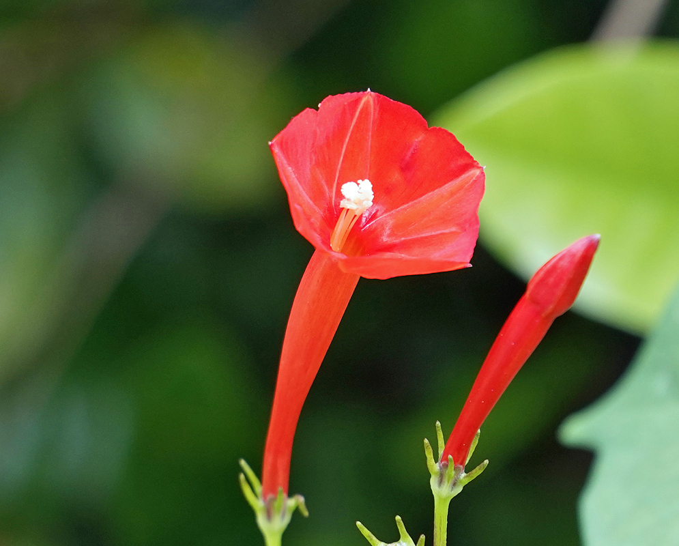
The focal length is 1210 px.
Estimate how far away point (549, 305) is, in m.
0.115
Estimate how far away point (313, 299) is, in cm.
11.6
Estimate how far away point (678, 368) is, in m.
0.142
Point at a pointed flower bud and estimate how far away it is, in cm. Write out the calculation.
Position in the image: (521, 339)
Edge pixels: (443, 460), (592, 235)
Size in the image = √((592 − 443)² + (460 − 235)²) = 270 px
Actual size ≈ 2.6 cm
Distance from the camera = focal length × actual size / size in the image = 1210 × 2.6 / 270 = 11.7 cm
